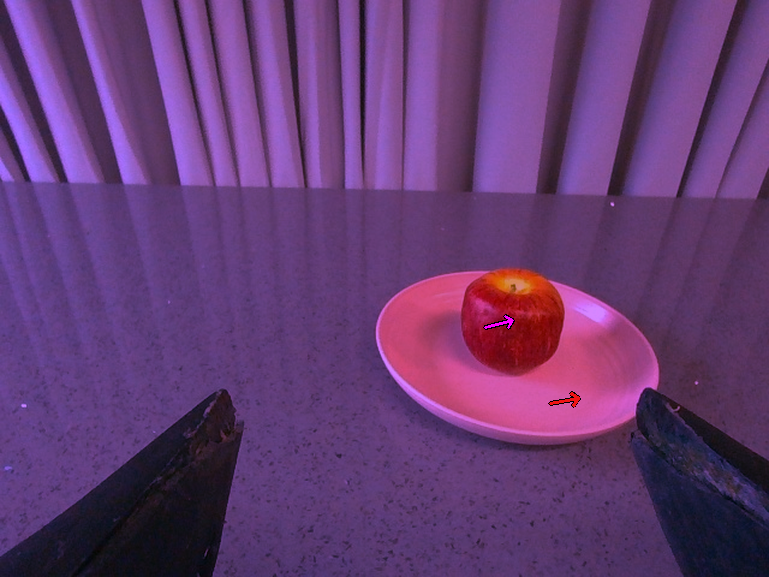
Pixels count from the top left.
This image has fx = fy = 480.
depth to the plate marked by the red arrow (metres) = 0.326
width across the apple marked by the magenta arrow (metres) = 0.067
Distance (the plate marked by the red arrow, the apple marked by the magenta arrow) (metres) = 0.075
